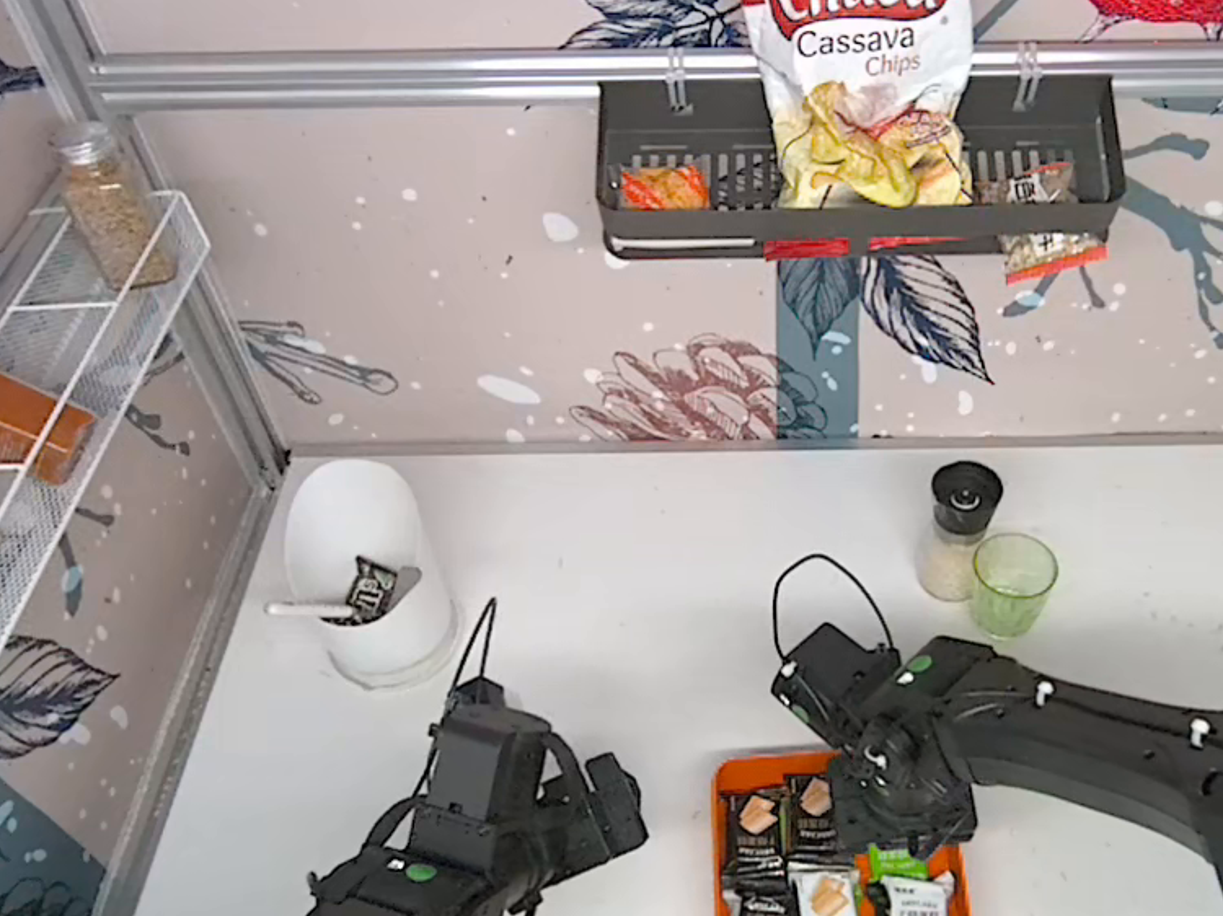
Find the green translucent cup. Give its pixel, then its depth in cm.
(1013, 576), 107.3 cm
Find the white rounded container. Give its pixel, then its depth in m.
(357, 553), 1.059 m
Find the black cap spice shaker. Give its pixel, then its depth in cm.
(967, 497), 103.1 cm
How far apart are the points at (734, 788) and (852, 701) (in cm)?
23.1
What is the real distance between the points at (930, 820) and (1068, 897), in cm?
19.4
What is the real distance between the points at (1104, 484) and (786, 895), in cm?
55.5
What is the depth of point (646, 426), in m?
1.260
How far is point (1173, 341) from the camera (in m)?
1.202
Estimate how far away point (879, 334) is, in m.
1.196
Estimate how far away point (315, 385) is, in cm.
121.6
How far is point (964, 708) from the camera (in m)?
0.653
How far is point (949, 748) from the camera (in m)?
0.673
